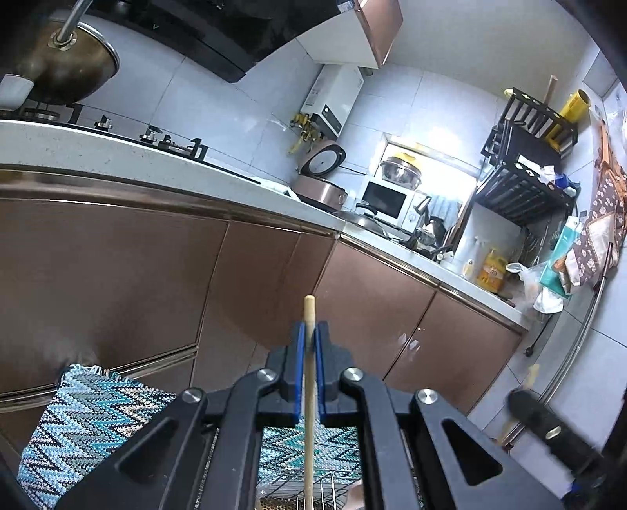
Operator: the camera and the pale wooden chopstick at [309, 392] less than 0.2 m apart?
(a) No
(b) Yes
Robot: b
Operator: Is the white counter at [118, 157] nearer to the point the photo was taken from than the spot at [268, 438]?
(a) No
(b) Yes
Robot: b
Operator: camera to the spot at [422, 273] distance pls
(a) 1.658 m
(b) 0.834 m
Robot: b
